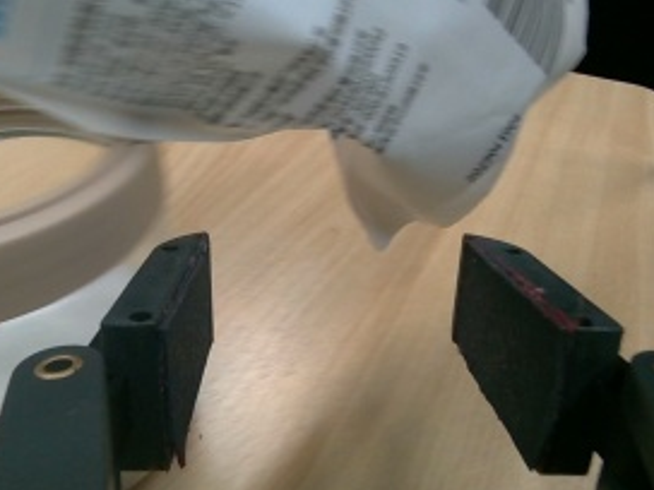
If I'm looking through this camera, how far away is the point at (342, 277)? 21.3 cm
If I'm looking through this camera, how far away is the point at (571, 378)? 7.2 cm
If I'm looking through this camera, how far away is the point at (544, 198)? 27.2 cm
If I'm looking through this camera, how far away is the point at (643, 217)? 26.4 cm
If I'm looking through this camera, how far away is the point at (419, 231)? 24.2 cm
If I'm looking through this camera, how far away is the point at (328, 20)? 9.8 cm
